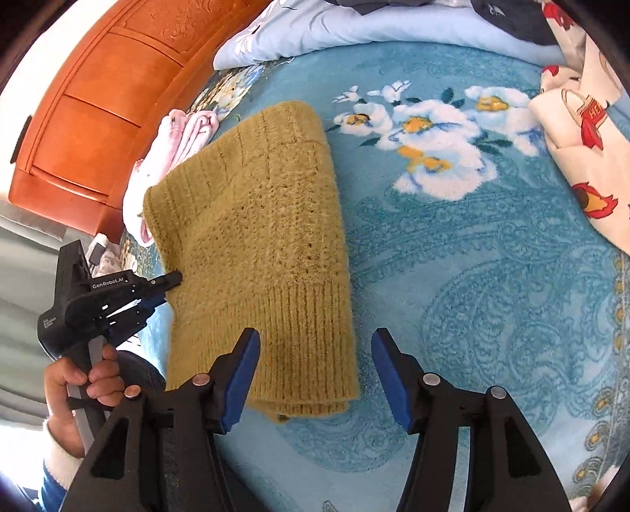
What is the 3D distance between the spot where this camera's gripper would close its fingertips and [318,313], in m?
0.019

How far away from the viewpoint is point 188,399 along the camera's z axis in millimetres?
63

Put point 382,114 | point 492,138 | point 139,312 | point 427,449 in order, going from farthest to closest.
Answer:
point 139,312 > point 382,114 > point 492,138 > point 427,449

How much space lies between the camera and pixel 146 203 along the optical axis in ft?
0.732

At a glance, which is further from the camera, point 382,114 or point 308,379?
point 382,114

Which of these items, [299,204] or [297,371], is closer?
[297,371]

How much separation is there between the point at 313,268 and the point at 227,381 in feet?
0.303

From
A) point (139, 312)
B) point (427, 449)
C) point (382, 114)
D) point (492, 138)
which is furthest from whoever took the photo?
point (139, 312)

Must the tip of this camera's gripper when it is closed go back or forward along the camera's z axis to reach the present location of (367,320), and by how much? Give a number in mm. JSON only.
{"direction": "forward", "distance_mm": 30}

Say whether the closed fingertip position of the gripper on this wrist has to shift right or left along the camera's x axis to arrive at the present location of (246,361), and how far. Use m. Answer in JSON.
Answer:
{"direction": "left", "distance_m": 0.029}

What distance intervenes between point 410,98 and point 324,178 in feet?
0.421

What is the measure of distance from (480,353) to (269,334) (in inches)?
5.28

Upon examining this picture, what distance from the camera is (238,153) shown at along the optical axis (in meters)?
0.210

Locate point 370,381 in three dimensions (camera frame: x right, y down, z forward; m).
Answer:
(0.038, 0.074, 0.146)

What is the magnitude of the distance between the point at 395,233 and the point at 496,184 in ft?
0.280

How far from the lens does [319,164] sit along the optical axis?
7.03 inches

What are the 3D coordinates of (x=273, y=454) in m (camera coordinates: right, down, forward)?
(-0.037, 0.169, 0.172)

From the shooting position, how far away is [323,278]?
0.150 m

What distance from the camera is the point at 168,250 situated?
0.246m

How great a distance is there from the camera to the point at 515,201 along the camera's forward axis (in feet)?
0.372

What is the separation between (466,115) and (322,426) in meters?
0.276

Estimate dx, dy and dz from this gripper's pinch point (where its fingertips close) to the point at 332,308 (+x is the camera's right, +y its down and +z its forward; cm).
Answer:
(1.0, -1.3, 1.6)

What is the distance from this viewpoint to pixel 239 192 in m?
0.204

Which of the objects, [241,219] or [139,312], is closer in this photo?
[241,219]

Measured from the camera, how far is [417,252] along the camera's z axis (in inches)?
5.91

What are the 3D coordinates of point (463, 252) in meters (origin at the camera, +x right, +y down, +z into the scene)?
(0.095, -0.011, 0.132)
